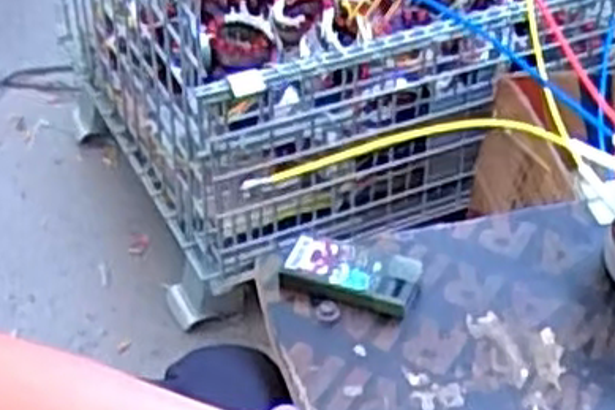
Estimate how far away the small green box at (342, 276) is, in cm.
52.2
